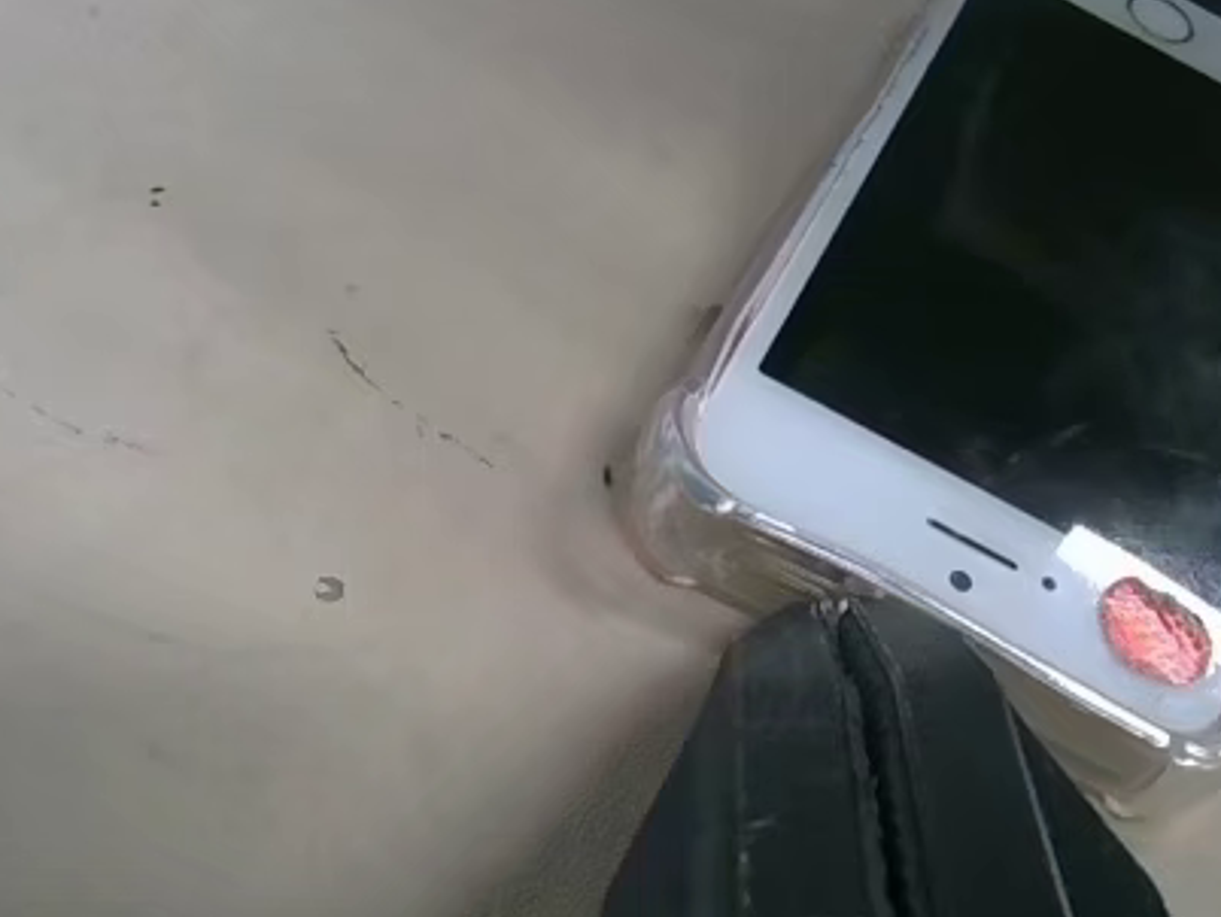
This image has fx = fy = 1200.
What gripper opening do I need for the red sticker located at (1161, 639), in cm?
Approximately 1.1 cm
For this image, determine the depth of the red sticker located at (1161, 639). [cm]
Approximately 10.8 cm
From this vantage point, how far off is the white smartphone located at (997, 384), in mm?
Approximately 117 mm
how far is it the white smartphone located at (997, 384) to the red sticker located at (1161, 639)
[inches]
Approximately 1.1 in
